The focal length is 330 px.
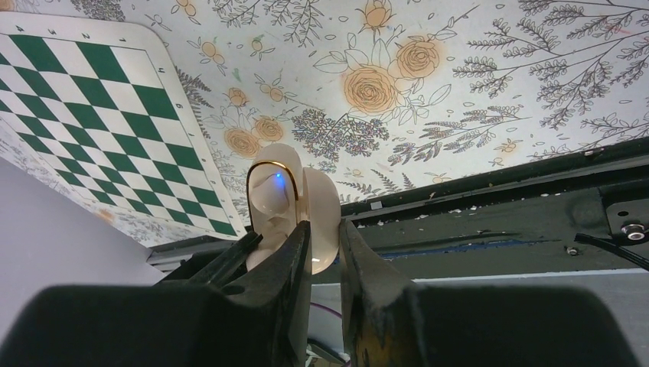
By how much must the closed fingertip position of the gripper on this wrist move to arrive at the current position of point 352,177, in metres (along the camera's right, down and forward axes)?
(0.025, -0.028, 0.172)

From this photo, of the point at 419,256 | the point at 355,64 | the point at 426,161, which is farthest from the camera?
the point at 419,256

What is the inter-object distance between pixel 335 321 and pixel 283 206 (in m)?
0.60

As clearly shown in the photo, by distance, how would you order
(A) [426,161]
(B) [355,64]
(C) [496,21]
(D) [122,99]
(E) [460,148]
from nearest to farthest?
1. (C) [496,21]
2. (B) [355,64]
3. (E) [460,148]
4. (A) [426,161]
5. (D) [122,99]

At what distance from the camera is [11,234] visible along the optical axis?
1.939ft

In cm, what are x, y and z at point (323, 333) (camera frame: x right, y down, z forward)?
(-1.0, 34.3, 77.2)

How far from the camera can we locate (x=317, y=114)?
0.27 m

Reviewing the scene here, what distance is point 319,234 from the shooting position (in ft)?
0.47

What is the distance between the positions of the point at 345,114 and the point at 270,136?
0.268 ft

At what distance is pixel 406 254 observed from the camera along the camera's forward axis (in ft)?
1.29

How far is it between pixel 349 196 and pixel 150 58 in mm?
219

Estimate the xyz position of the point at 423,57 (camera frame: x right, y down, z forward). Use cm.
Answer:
(6.2, -8.3, 21.1)

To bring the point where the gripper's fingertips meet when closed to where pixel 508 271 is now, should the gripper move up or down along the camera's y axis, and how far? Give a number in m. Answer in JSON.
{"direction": "down", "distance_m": 0.073}

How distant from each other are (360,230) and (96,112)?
0.32m

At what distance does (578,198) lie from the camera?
0.847 ft

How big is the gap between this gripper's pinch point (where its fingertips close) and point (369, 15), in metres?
0.14

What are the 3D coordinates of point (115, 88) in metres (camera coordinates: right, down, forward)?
(-0.207, -0.096, 0.319)

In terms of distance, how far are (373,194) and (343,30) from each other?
0.542 feet

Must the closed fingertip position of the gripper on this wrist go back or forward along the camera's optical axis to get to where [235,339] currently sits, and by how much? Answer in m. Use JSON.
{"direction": "back", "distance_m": 0.109}

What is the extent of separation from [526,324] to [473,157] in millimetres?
251

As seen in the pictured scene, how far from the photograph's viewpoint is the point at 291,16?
0.22m

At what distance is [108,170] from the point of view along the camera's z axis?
1.494ft

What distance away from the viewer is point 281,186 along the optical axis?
0.469ft

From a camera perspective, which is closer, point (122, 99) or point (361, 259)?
point (361, 259)

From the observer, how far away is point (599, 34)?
0.17 m

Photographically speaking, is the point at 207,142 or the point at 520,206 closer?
the point at 520,206

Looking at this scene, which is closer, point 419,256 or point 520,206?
point 520,206
